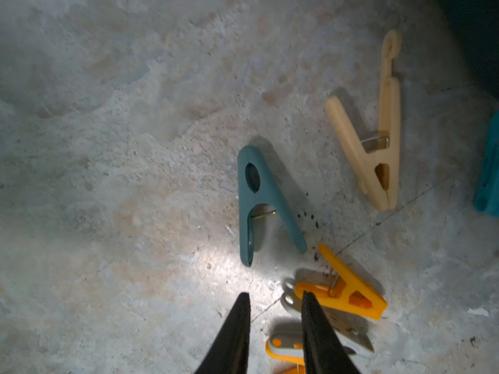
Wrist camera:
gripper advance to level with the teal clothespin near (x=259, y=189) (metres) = 0.03
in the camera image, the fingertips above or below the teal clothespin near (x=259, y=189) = below
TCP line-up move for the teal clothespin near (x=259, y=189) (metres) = 0.01 left, then 0.04 up
